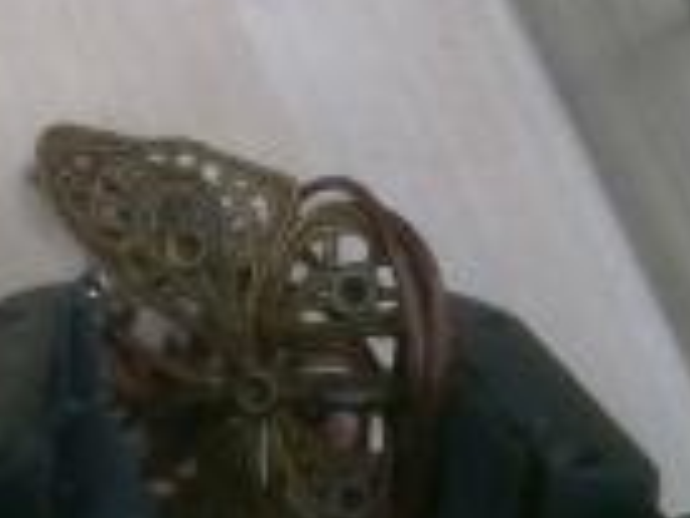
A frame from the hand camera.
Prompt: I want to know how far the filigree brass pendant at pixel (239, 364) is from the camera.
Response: 10.0 cm

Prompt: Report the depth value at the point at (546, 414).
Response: 8.2 cm

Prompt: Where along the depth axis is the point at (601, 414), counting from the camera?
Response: 8.3 cm

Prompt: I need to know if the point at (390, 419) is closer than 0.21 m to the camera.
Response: yes

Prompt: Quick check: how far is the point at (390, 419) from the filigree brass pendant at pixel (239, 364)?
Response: 1.4 cm

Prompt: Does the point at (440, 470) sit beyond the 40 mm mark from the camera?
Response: yes

